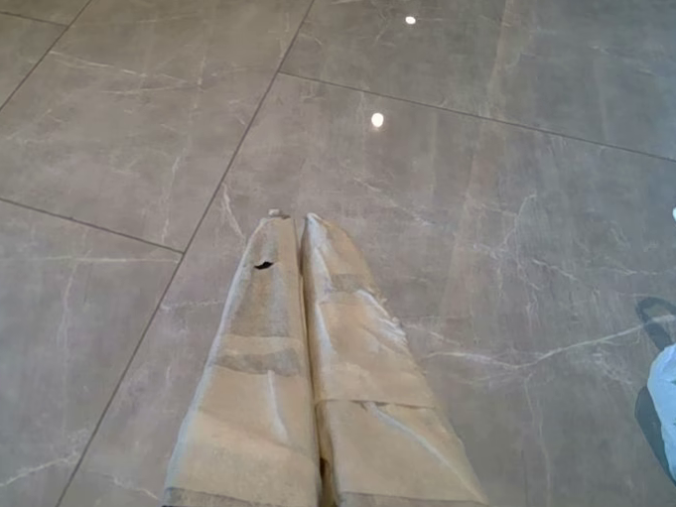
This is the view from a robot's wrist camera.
What distance is the surface at <254, 7> from the camera at, in centimeters?
~126.1 cm
Which sits further from the lens, the surface at <195, 129> or the surface at <539, 322>?
the surface at <195, 129>
The surface at <85, 196> — depth, in centimeters?
~94.2 cm
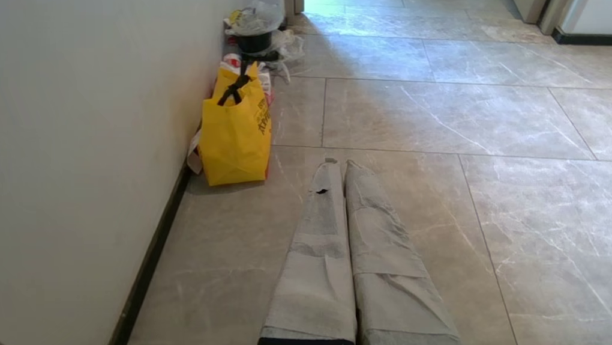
What distance is the surface at <480, 82> from the camera at, in centimeters?
~150.8 cm
Which sits further from the lens, the surface at <480, 212> or the surface at <443, 124>?
the surface at <443, 124>
The surface at <291, 137> — depth, in centimeters?
~124.9 cm
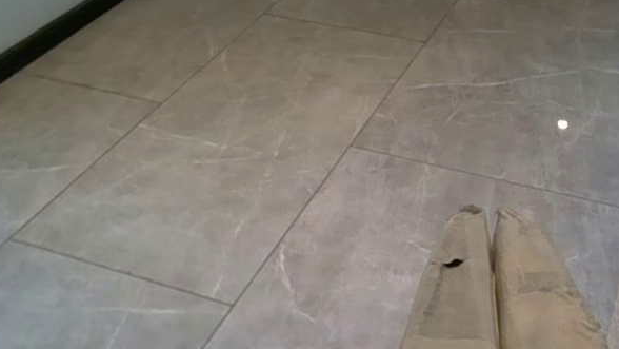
What distance is the surface at <326, 81> from the camera at, in centimeters?
~150.7 cm
Which sits further from the lens, the surface at <428, 118> or the surface at <194, 2>?
the surface at <194, 2>
The surface at <593, 117> — depth, in centimeters?
~131.2 cm
